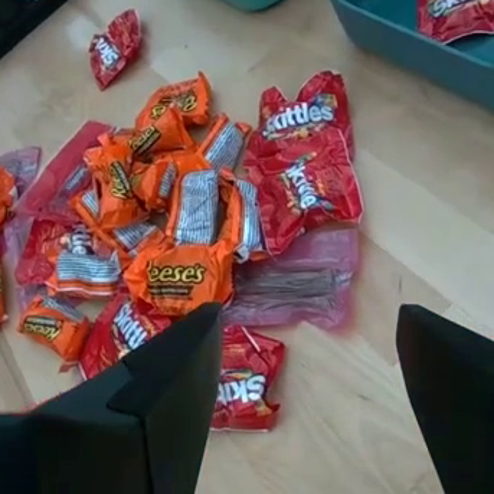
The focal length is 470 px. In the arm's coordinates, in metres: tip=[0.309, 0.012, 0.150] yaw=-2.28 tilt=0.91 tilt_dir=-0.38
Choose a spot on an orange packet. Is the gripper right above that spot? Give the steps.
Orange packet: pixel (185, 97)
Spot straight below the gripper: (411, 406)
Error right in the image ≈ -0.144 m
Error up in the image ≈ 0.246 m
Image right, in the arm's axes = (cos(yaw), sin(yaw)) = (cos(-2.28), sin(-2.28)) = (-0.651, -0.759)
Image up, in the arm's axes = (-sin(yaw), cos(yaw)) = (0.759, -0.651)
Move = error right × image right + error up × image up = -0.144 × (-0.651, -0.759) + 0.246 × (0.759, -0.651) = (0.280, -0.051) m
New position = tip + move = (0.309, 0.012) + (0.280, -0.051) = (0.589, -0.039) m
Distance to move = √(0.280² + (-0.051)²) = 0.285 m
Lined up (within 0.02 m)? 0.285 ≥ 0.02, so no
